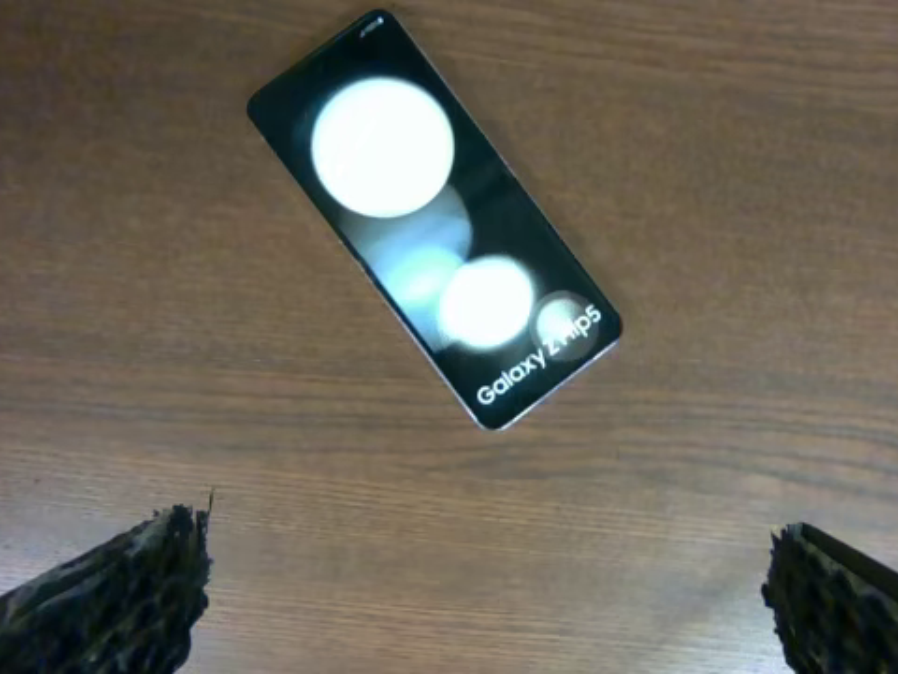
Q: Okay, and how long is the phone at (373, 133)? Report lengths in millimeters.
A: 165 millimeters
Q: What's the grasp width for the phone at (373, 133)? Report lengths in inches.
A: 2.8 inches
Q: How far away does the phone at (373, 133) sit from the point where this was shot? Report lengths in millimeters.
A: 242 millimeters
